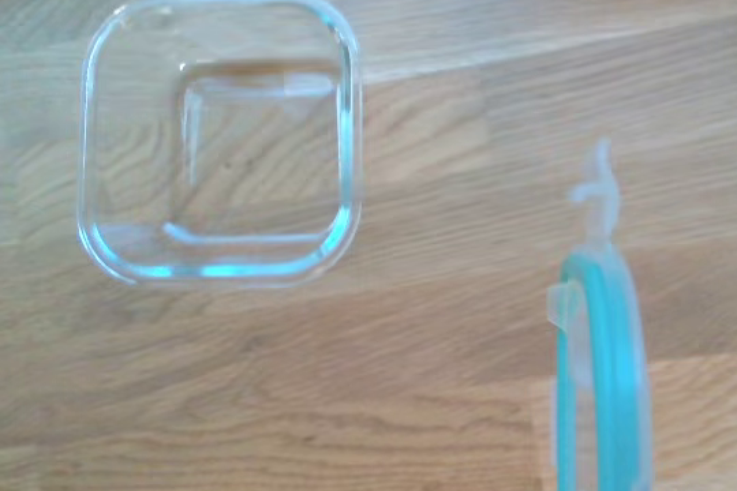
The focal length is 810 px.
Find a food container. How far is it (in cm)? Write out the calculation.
Position in the image: (219, 138)
Opposite edges: (79, 141), (360, 135)
Size in pixels = √((360 - 79)² + (141 - 135)²) = 281 px
Physical size ≈ 15.1 cm
Distance from the camera = focal length · physical size / size in pixels = 810 · 15.1 / 281 = 43.5 cm
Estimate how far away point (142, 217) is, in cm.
42.3
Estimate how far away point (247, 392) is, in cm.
40.5
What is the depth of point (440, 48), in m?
0.41
